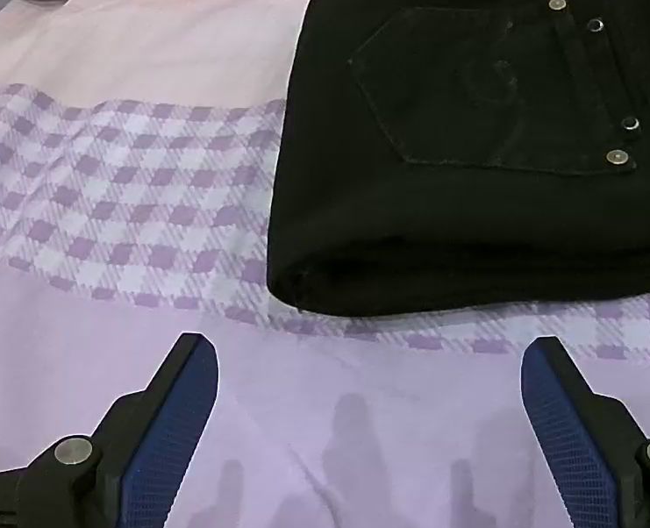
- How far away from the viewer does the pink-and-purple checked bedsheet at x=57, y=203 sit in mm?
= 274
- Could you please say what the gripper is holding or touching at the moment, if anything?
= The gripper does not appear to be holding anything, as its jaws are open and the space between them is empty.
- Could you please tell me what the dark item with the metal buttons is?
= It is a folded dark garment, which looks like a pair of pants.
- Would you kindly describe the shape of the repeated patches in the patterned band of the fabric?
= The patches are roughly square, arranged in a checked pattern.
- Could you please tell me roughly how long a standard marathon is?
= About 42.2 kilometres.
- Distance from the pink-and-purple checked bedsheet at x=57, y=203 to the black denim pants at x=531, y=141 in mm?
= 247
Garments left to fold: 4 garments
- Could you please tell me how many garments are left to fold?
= There are 4 garments left to fold.
